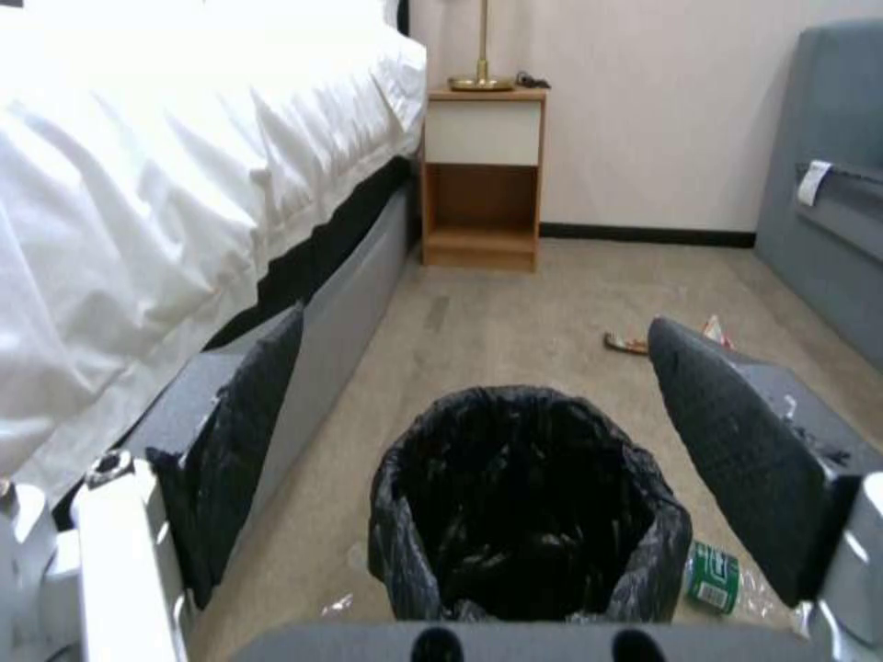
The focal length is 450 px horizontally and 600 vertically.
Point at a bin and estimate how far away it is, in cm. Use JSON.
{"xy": [530, 506], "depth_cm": 52.3}
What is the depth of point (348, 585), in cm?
66.2
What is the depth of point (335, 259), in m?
1.019
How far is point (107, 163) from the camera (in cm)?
37.9
